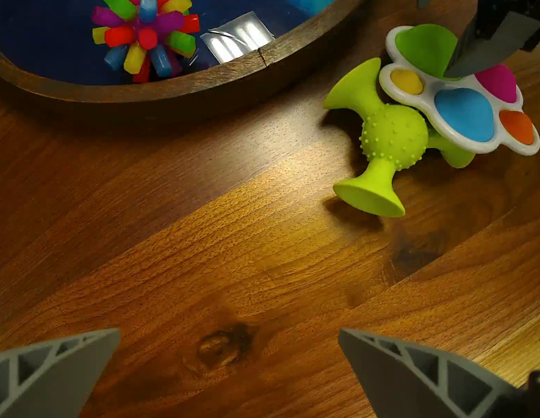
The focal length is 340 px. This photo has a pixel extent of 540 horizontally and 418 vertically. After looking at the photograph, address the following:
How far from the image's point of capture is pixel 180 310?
0.248 m

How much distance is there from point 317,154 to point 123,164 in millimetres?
156

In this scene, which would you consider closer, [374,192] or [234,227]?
[374,192]

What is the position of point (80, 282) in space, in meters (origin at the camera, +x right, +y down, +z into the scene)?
(-0.152, 0.058, 0.247)

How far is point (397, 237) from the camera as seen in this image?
264mm

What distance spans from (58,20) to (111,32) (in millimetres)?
125

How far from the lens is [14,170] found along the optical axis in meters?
0.258

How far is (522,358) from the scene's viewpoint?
25.4 cm

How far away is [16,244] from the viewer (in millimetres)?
249

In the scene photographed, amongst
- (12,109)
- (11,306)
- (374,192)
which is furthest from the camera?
(12,109)

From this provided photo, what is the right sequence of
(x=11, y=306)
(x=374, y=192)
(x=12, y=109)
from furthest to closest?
(x=12, y=109), (x=11, y=306), (x=374, y=192)

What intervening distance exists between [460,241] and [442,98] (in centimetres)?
10.9

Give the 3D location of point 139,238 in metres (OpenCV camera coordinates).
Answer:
(-0.102, 0.022, 0.255)

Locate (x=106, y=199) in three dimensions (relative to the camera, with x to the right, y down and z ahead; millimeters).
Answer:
(-131, -10, 258)

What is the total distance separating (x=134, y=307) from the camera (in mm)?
246

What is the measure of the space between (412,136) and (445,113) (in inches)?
1.11

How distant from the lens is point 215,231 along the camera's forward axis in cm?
25.9

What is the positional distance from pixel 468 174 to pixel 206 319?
0.238m

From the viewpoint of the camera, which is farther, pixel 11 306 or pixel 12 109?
pixel 12 109

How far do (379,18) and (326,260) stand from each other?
0.703ft

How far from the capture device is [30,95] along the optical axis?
0.750ft

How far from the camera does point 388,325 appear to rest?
0.832ft
